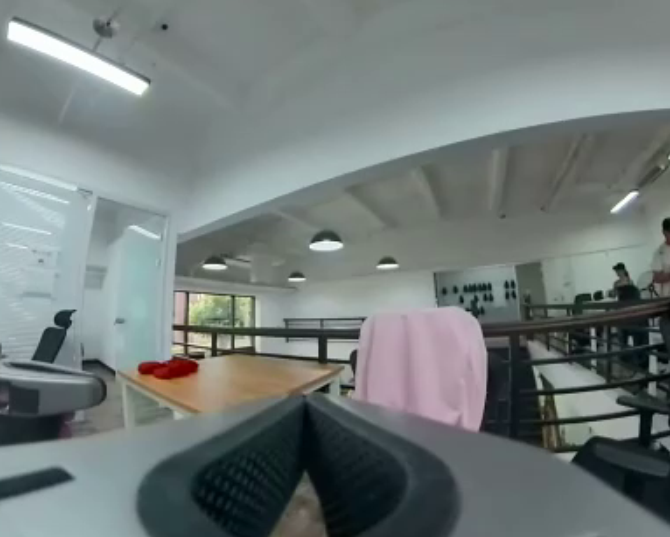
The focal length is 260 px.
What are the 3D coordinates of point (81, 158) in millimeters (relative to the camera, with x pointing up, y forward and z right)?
(1342, 2190, -3012)

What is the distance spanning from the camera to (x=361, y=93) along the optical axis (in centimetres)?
218.9

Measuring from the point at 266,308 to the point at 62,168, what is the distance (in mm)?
5947

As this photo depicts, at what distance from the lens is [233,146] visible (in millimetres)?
3017

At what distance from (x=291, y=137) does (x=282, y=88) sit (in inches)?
32.93

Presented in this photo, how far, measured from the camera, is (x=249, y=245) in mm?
6890

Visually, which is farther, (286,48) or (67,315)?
(286,48)

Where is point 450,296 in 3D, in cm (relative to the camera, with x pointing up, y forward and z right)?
(-85.1, 784.5, 352.4)

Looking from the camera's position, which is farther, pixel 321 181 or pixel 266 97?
pixel 266 97

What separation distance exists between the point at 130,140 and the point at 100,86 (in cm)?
84.2

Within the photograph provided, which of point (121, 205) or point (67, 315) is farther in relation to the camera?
point (121, 205)

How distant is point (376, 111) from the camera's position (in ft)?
6.84

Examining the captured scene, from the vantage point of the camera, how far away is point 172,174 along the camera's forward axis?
126.83 inches

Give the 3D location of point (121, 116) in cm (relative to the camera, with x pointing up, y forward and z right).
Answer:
(210.7, 261.1, -286.2)

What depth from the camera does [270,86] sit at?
285.3 cm

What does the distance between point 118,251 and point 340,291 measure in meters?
5.97

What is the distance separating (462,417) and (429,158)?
180.9 centimetres

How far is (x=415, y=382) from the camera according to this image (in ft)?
2.42

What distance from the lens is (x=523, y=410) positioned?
1.41m

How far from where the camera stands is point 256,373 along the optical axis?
60.64 inches

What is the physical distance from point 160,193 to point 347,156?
264.1 cm
